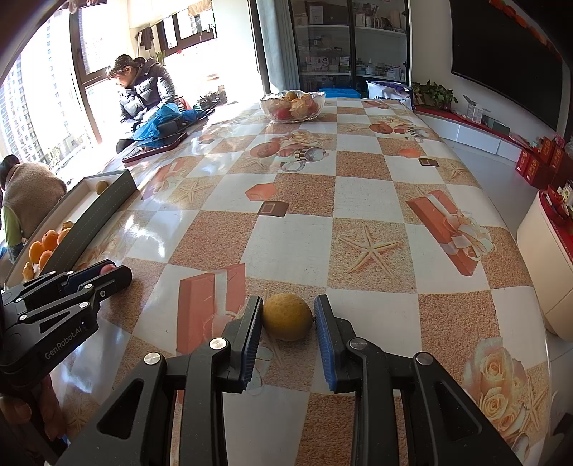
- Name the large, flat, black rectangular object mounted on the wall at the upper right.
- A television screen
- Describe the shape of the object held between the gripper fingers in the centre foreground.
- It is round, like a ball.
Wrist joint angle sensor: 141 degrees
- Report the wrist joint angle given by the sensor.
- The wrist joint angle is 141 degrees.
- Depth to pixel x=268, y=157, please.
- about 10.4 in
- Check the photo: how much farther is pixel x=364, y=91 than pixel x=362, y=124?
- about 41.2 in
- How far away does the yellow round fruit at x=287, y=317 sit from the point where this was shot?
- about 4.1 in
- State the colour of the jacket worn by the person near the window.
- The jacket is black.
